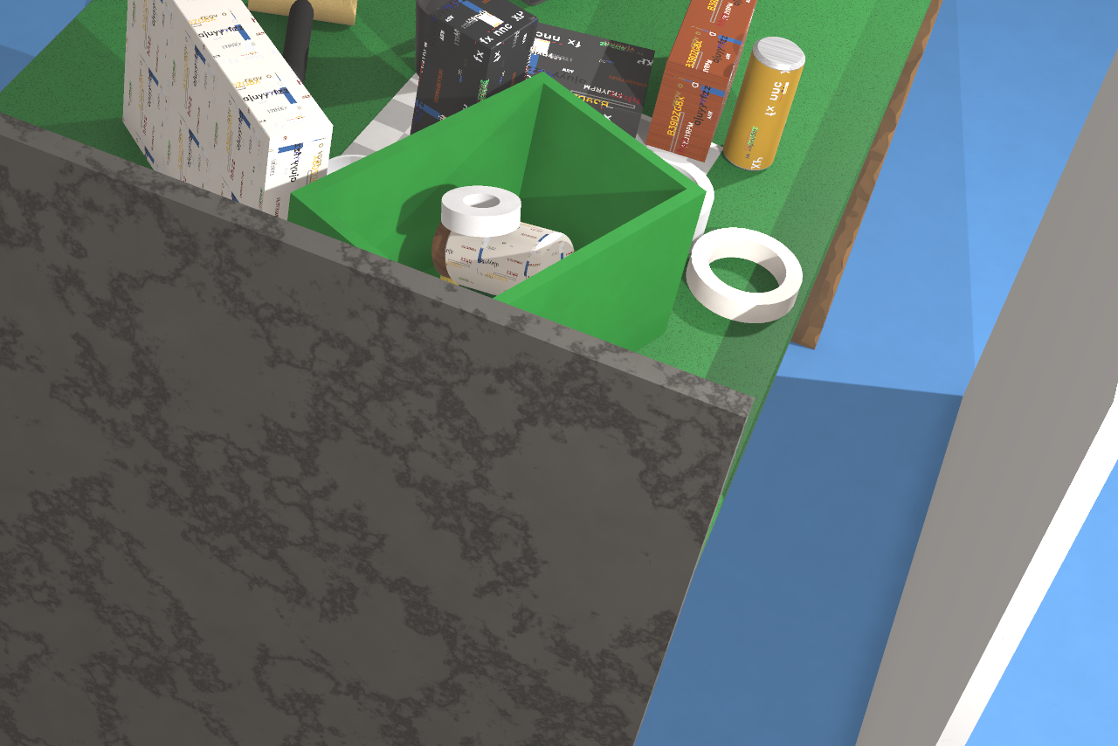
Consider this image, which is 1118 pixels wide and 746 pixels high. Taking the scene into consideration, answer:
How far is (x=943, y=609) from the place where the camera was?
203.4 centimetres

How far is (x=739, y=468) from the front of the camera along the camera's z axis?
279.3 centimetres

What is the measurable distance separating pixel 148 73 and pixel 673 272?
0.510 m

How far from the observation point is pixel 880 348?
3015mm

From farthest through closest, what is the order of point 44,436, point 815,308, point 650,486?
1. point 815,308
2. point 44,436
3. point 650,486

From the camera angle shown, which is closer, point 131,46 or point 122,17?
point 131,46

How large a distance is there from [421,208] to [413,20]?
1.373 ft

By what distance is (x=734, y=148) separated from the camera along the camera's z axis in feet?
6.917

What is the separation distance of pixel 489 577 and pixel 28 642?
46.3cm

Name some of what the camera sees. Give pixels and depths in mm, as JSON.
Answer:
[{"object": "can", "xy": [763, 103], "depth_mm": 2059}]

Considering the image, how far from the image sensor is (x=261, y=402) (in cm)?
143.5

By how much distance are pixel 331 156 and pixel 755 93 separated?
41.9cm

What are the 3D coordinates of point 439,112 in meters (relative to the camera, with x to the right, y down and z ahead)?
(-0.108, -0.236, 1.901)

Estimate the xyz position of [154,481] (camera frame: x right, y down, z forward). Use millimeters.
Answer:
(-295, 79, 1529)

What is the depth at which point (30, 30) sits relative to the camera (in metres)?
3.187

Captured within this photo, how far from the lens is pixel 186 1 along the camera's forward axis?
1809 millimetres

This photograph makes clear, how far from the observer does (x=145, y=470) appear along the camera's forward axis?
5.000ft

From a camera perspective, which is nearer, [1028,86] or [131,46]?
[131,46]
